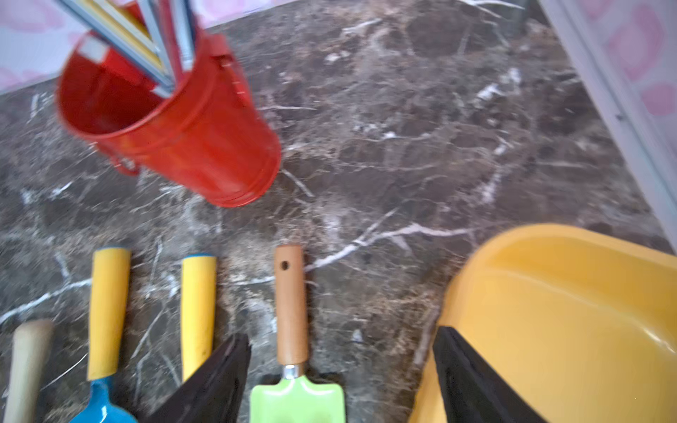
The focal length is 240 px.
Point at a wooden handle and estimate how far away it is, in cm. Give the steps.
Pixel: (290, 282)
Edge pixels: (276, 305), (305, 304)
Apparent size = sqrt((305 - 276)^2 + (305 - 304)^2) = 29 px
Actual size ≈ 2.2 cm
Depth = focal length * actual size / apparent size = 240 * 2.2 / 29 = 18.2 cm
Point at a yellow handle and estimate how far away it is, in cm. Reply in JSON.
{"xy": [111, 260], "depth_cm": 21.4}
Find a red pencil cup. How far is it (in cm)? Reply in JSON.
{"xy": [198, 135], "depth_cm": 14.7}
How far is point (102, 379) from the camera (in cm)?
19.3
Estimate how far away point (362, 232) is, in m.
0.20
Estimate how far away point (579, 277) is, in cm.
15.7
